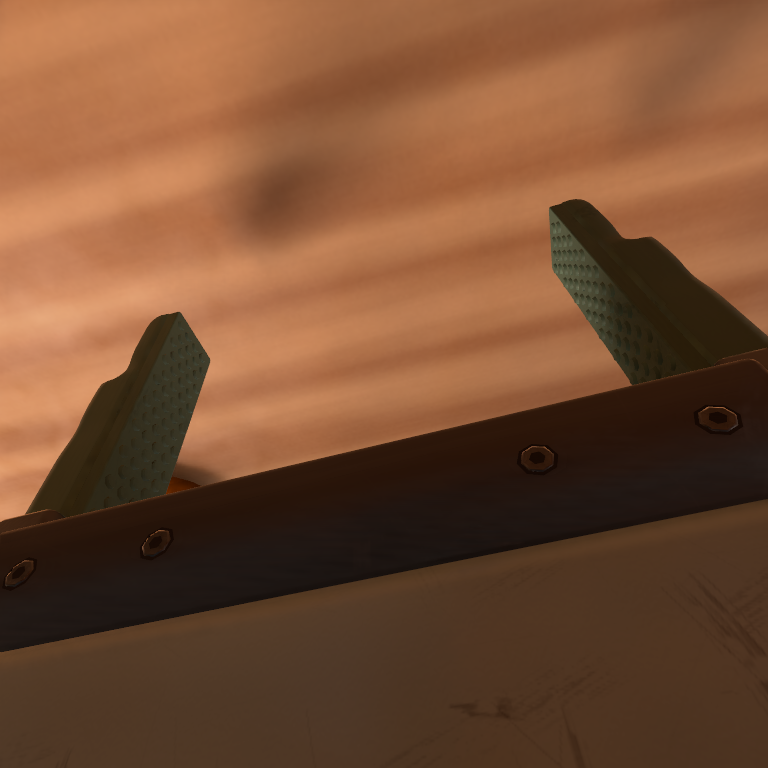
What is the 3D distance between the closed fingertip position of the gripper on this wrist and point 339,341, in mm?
51

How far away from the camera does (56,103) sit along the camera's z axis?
0.460ft

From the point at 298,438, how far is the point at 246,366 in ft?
0.15

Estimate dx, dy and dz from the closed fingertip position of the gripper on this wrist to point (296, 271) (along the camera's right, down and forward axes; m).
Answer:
(-0.026, -0.012, 0.028)

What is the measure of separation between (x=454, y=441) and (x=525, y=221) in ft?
0.42

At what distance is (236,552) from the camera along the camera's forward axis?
0.202 feet

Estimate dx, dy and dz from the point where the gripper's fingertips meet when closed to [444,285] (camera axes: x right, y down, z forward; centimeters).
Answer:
(2.8, -0.8, 3.5)

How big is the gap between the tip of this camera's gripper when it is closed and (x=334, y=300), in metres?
0.04

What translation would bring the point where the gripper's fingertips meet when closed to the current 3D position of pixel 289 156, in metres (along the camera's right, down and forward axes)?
(-0.023, -0.041, 0.003)

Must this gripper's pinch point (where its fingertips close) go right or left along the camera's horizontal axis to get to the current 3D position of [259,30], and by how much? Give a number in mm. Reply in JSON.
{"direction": "left", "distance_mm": 27}

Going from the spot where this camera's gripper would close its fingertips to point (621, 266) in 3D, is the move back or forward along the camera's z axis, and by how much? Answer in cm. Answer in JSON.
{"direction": "back", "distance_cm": 4.4}

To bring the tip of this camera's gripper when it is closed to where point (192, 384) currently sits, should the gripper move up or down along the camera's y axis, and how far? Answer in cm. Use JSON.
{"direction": "down", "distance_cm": 2.9}

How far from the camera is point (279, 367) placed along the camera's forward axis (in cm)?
20.5

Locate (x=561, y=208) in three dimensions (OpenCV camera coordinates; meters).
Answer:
(0.048, -0.047, 0.134)

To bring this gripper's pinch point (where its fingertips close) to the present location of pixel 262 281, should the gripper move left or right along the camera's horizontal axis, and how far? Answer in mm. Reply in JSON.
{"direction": "left", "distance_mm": 38}

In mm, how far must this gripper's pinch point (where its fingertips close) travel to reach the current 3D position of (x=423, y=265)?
38

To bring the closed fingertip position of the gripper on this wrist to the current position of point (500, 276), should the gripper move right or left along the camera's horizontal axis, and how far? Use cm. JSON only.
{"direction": "right", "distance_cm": 4.9}

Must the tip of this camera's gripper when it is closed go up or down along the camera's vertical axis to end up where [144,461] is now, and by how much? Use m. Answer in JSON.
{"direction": "down", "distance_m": 0.047}

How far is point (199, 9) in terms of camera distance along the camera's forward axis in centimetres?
12.9

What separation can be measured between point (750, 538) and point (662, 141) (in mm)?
153
